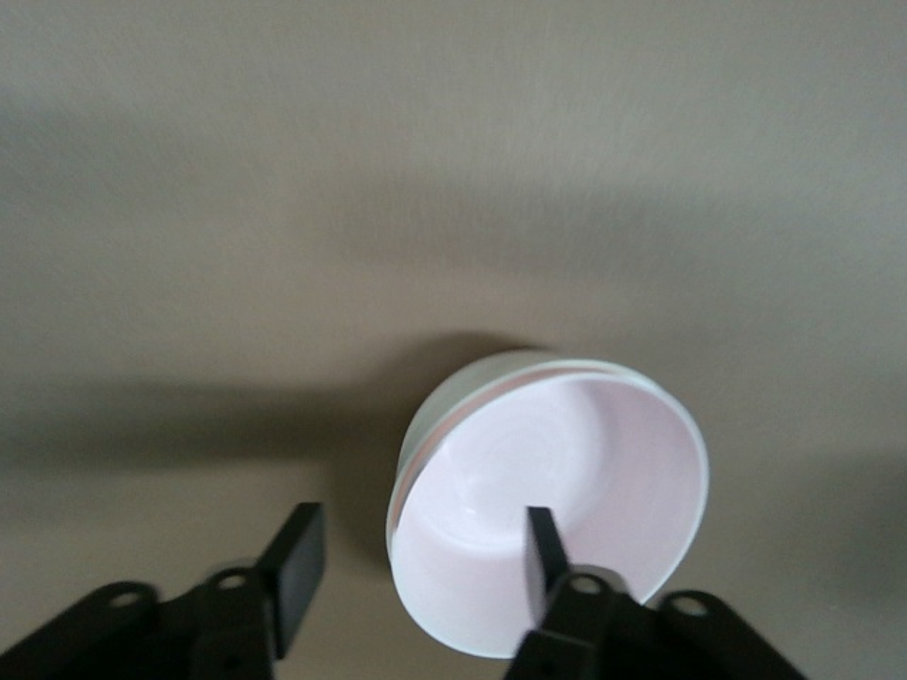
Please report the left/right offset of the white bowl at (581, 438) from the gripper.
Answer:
It's 6.2 centimeters to the right.
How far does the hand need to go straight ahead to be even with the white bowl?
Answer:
Estimated 6.6 centimeters.
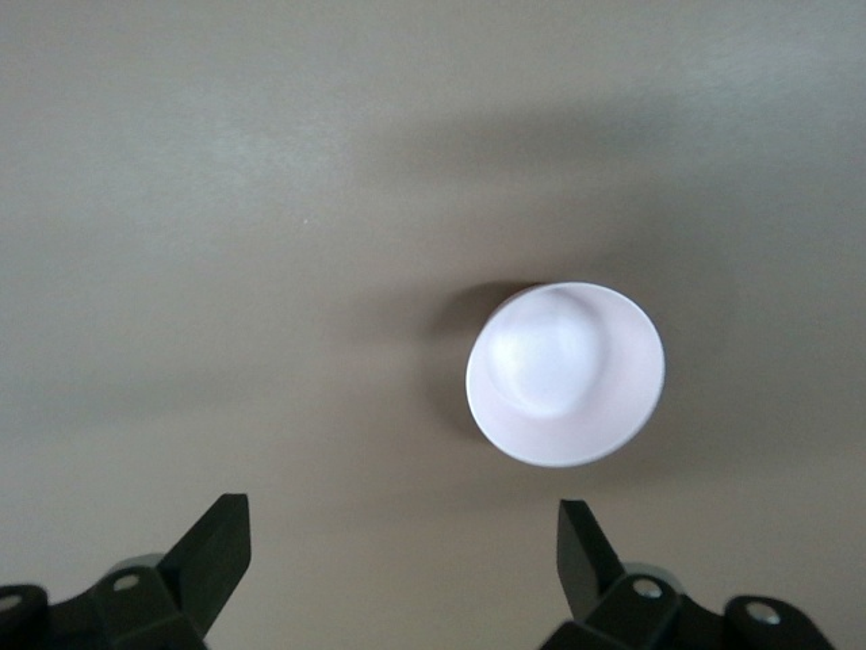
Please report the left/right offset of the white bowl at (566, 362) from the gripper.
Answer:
It's 9.8 centimeters to the right.
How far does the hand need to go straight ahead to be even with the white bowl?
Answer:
Estimated 19.5 centimeters.
